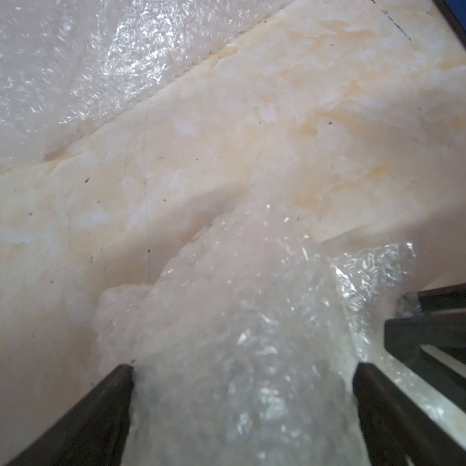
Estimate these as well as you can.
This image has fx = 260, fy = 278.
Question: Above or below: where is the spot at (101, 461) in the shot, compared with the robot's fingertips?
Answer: In the shot, the spot at (101, 461) is below the robot's fingertips.

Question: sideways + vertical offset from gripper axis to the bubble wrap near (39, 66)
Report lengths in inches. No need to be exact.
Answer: It's 5 inches to the left and 4 inches up in the gripper's frame.

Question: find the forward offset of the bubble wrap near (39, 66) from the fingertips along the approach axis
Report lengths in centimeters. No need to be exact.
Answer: Approx. 11 centimeters.

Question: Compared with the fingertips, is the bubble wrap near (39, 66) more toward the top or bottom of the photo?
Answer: The bubble wrap near (39, 66) is nearer the top of the photo than the fingertips.

